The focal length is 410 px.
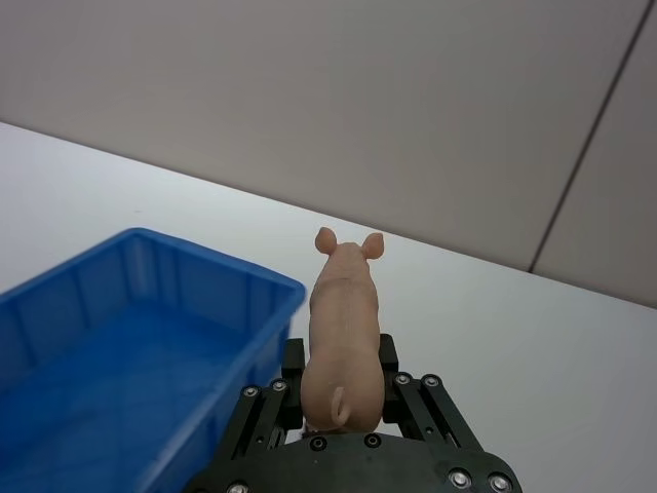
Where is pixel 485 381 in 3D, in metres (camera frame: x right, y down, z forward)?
(0.139, 0.118, 0.352)

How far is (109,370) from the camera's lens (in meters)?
0.31

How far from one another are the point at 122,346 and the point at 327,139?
13.84 inches

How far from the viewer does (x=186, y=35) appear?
54.7 cm

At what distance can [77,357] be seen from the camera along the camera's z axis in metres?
0.32

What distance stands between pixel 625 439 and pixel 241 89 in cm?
56.2

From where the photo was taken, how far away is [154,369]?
12.59 inches

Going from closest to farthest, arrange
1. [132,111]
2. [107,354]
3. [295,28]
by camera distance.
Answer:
[107,354] < [295,28] < [132,111]

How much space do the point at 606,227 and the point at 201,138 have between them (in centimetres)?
55.3

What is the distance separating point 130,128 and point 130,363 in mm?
467

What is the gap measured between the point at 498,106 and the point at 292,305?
33.2 cm

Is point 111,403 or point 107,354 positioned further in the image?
point 107,354

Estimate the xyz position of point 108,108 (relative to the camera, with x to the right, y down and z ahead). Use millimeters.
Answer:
(-354, -225, 651)

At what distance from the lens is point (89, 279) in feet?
1.07

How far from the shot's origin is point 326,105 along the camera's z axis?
0.52m

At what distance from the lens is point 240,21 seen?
0.51 metres

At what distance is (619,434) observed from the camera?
31.9 centimetres

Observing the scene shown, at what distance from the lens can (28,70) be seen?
0.68 meters

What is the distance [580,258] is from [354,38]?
1.244ft

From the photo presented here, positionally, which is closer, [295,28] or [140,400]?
[140,400]

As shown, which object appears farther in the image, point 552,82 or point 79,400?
point 552,82

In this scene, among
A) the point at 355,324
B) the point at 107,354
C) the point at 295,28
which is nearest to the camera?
the point at 355,324

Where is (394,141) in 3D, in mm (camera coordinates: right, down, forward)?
(86, -133, 509)
